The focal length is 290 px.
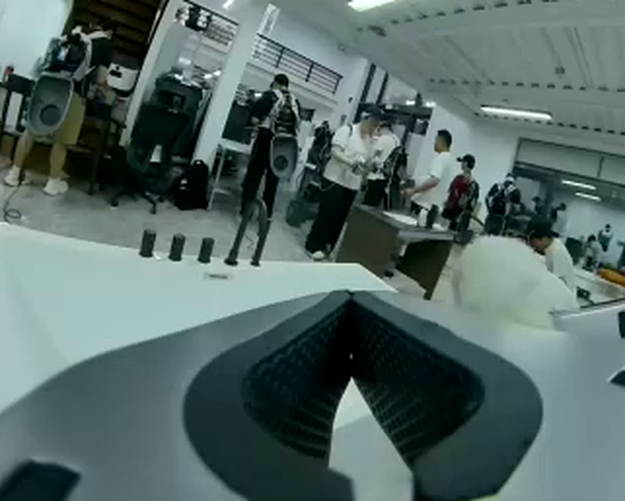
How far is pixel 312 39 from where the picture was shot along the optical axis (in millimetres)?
3407

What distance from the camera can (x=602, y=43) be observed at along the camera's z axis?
1562 millimetres

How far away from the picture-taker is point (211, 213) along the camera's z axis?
126.01 inches

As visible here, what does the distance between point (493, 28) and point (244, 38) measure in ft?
9.19

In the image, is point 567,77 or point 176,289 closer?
point 176,289

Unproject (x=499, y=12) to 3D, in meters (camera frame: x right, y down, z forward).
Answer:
(1.755, -2.101, 1.790)

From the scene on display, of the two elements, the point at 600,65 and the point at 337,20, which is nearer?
the point at 600,65

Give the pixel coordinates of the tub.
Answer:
[16, 307]

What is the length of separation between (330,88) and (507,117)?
294.3 cm

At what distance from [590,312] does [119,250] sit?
1100 mm

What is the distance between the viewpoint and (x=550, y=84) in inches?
112.58

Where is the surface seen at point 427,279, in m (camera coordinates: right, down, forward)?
(0.967, 0.282, 2.481)

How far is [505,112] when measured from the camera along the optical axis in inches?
137.65

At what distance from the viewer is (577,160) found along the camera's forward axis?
357.3 centimetres

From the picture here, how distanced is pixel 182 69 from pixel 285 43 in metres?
1.48

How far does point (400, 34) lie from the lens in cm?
280.1

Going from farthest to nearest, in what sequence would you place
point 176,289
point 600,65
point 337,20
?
point 337,20
point 600,65
point 176,289

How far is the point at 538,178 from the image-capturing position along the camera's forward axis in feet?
13.01
